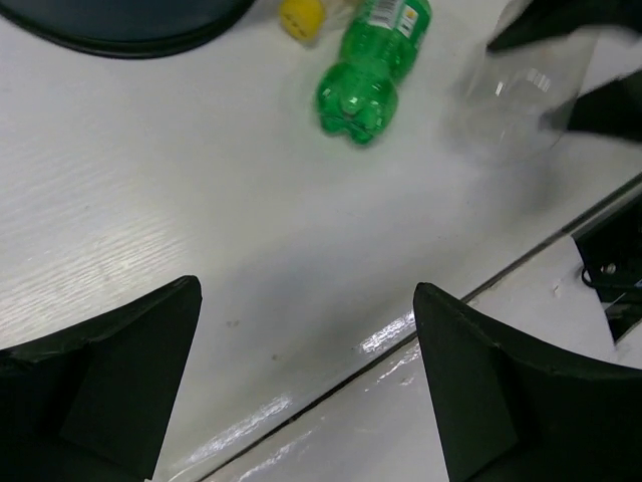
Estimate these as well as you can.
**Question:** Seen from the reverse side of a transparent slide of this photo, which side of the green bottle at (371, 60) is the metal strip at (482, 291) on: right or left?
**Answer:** left

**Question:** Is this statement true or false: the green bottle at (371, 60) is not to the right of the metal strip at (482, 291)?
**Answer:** true

